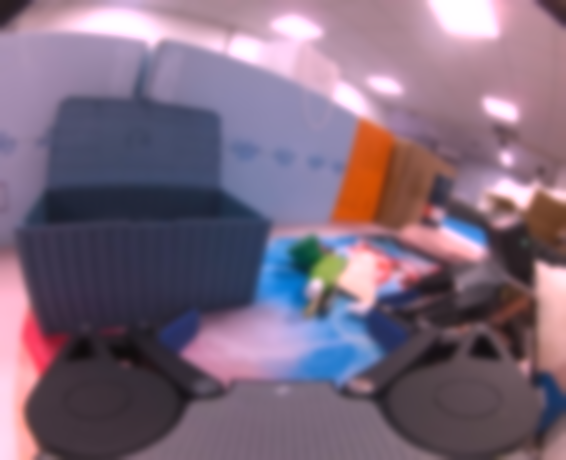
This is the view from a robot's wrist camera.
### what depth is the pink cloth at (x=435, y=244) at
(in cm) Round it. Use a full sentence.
Seen from the camera, the pink cloth at (x=435, y=244) lies at a depth of 56 cm.

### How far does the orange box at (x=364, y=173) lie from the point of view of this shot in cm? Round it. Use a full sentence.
The distance between the lens and the orange box at (x=364, y=173) is 68 cm.

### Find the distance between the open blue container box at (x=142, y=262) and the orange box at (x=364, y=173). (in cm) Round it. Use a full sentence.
The actual distance between the open blue container box at (x=142, y=262) and the orange box at (x=364, y=173) is close to 64 cm.

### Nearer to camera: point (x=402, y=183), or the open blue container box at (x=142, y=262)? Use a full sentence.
Between point (x=402, y=183) and the open blue container box at (x=142, y=262), the one closer to the camera is the open blue container box at (x=142, y=262).

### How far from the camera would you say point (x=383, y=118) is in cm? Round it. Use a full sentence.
The camera depth at point (x=383, y=118) is 556 cm.

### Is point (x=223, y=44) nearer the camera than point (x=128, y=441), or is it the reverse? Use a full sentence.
Looking at point (x=223, y=44) and point (x=128, y=441), the camera sits closer to point (x=128, y=441).

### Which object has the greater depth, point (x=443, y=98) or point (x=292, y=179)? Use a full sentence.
Comparing point (x=292, y=179) and point (x=443, y=98), the more distant object is point (x=443, y=98).

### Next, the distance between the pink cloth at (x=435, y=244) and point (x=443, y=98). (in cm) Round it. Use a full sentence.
In the real scene, the pink cloth at (x=435, y=244) and point (x=443, y=98) are separated by 468 cm, point to point.

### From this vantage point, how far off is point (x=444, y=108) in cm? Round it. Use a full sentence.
Judging by eye, point (x=444, y=108) is 400 cm from the camera.

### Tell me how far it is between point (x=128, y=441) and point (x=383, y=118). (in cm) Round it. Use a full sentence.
The vector from point (x=128, y=441) to point (x=383, y=118) has a length of 679 cm.

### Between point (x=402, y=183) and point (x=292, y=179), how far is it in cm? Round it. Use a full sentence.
The 3D distance between point (x=292, y=179) and point (x=402, y=183) comes to 40 cm.

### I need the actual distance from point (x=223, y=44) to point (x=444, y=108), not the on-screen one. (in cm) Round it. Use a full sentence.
The segment joining point (x=223, y=44) and point (x=444, y=108) has a length of 420 cm.

